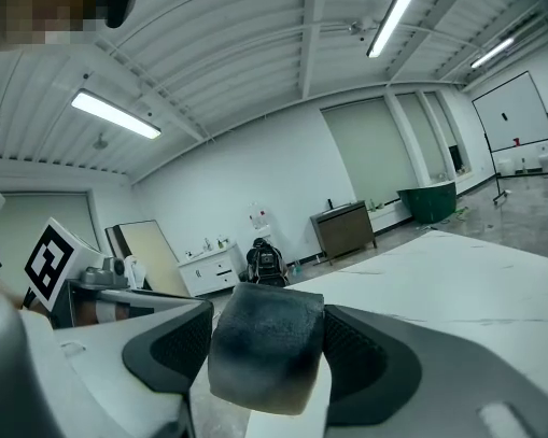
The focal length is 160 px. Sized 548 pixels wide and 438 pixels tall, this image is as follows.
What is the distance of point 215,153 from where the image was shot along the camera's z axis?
2838 millimetres

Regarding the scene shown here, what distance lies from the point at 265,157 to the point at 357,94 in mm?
2327

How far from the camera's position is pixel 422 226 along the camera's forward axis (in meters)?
2.19

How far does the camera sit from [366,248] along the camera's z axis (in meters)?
2.42

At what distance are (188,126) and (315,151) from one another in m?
2.13

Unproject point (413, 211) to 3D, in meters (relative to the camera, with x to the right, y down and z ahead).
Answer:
(2.450, -0.160, 2.359)

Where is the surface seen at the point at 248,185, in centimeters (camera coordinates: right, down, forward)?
(-45.3, -59.0, 282.3)

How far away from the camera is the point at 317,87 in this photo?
2.44 meters

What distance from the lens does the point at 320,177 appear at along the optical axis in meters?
2.73

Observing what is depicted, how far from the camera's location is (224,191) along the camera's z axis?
2.86 metres

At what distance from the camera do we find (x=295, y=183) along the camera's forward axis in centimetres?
276.6

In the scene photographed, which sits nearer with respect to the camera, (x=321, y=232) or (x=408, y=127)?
(x=321, y=232)

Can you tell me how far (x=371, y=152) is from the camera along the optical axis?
2.80 m

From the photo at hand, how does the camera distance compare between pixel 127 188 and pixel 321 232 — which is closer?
pixel 321 232

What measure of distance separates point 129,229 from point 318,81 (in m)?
4.21

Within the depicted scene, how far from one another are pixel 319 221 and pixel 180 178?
2695mm

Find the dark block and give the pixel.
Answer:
(264,348)
